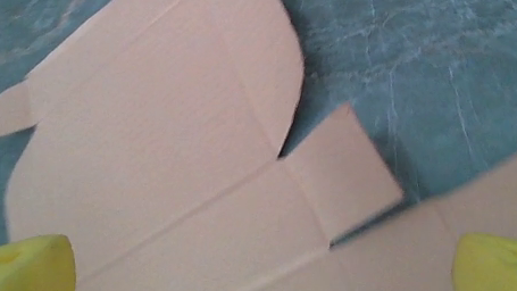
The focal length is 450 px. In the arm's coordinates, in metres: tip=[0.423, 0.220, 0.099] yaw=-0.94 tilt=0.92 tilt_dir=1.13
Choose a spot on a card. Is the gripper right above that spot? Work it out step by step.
Card: pixel (178, 158)
Spot straight below the gripper: (380, 245)
Offset right in the image ≈ -0.095 m
Offset up in the image ≈ 0.038 m
Image right, in the arm's axes = (cos(yaw), sin(yaw)) = (cos(-0.94), sin(-0.94)) = (0.590, -0.808)
Image up, in the arm's axes = (-sin(yaw), cos(yaw)) = (0.808, 0.590)
Move = offset right × image right + offset up × image up = -0.095 × (0.590, -0.808) + 0.038 × (0.808, 0.590) = (-0.025, 0.099) m
Goal = tip + move = (0.423, 0.220) + (-0.025, 0.099) = (0.398, 0.319) m
Length of the move = √((-0.025)² + 0.099²) = 0.102 m
Lined up (within 0.02 m)? 0.102 ≥ 0.02, so no
